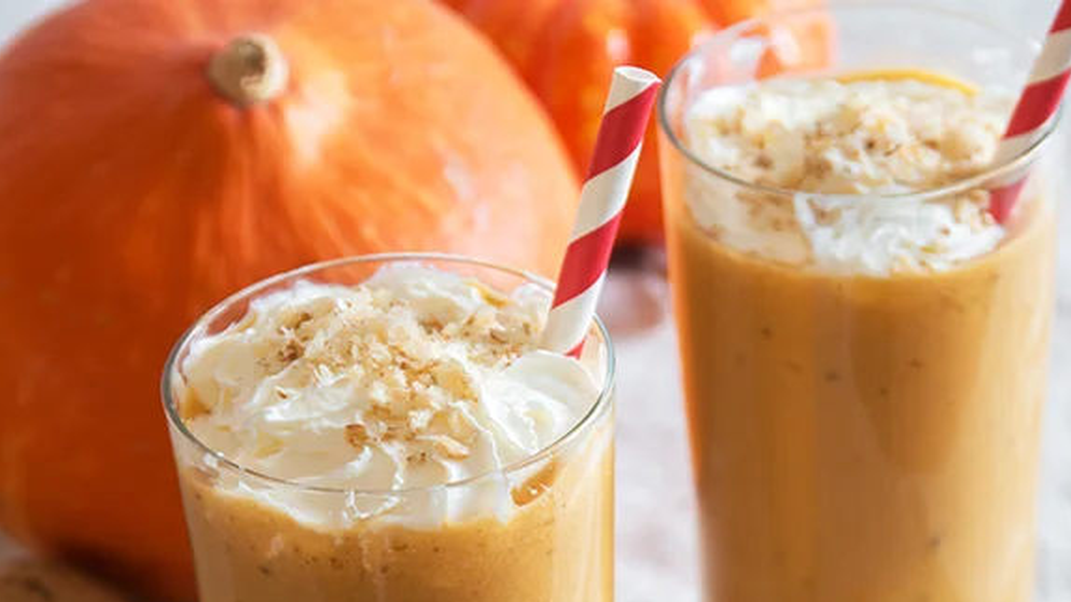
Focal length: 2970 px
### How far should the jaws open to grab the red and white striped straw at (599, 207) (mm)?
6

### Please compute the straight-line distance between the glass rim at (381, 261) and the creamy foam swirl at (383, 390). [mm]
51

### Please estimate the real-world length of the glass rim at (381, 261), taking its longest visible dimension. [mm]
67

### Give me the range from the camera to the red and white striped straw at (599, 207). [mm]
439

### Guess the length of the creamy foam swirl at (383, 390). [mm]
61

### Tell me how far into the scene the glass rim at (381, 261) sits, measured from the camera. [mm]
475

